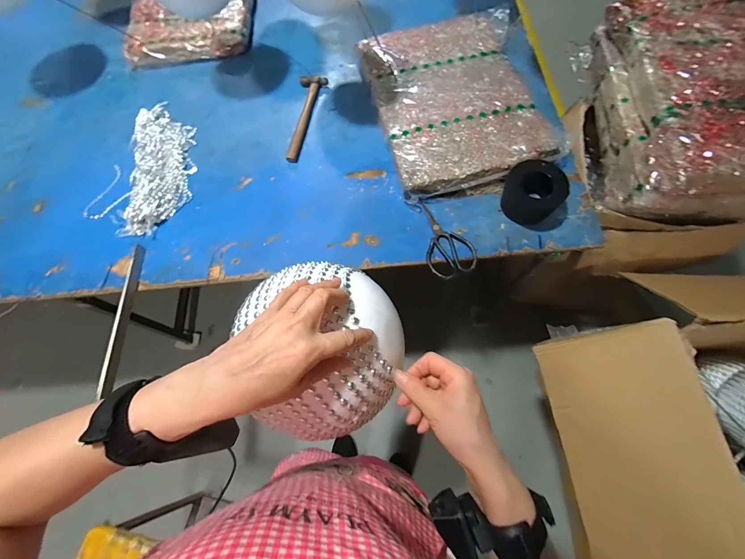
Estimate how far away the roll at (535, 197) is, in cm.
67.9
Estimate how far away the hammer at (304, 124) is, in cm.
83.8
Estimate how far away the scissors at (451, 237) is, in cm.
68.8
